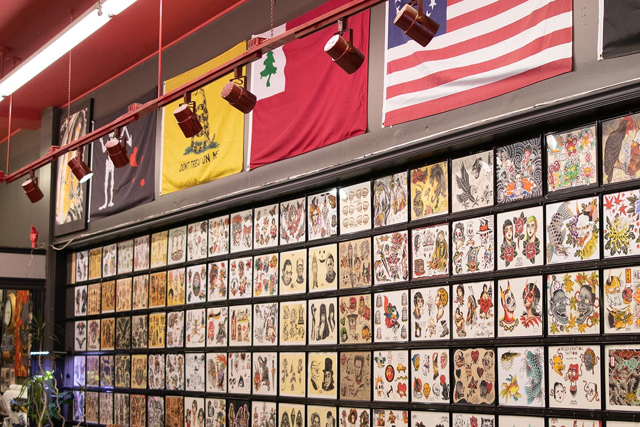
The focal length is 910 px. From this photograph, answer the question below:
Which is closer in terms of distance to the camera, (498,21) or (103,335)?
(498,21)

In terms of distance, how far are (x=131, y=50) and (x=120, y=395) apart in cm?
351

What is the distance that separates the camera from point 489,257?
5007 millimetres

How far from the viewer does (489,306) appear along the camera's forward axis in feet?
16.3

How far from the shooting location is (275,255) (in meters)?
7.04

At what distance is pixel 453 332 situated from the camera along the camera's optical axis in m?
5.21

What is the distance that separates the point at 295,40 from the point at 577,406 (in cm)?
363

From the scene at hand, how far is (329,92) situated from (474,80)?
1557mm

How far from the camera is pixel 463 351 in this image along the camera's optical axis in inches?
202

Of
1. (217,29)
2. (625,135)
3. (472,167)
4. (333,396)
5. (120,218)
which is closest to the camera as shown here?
(625,135)

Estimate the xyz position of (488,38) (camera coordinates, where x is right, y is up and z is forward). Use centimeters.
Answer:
(93, 97, 500)

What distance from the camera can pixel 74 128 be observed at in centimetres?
1097

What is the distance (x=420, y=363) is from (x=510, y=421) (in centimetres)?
82

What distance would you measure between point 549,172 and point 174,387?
4873mm

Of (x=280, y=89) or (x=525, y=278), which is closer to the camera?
(x=525, y=278)

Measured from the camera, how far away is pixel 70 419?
1074 cm

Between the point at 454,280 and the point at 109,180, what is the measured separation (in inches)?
227

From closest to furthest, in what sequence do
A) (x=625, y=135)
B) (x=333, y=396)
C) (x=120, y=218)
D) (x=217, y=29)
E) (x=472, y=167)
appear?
(x=625, y=135), (x=472, y=167), (x=333, y=396), (x=217, y=29), (x=120, y=218)

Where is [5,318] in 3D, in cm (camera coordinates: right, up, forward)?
(-453, -153, 1354)

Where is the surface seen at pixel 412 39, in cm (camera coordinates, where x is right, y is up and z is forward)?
(54, 102, 533)

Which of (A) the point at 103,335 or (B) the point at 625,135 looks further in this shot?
(A) the point at 103,335

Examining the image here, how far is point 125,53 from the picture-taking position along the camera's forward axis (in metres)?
9.37

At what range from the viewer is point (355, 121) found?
6.11m
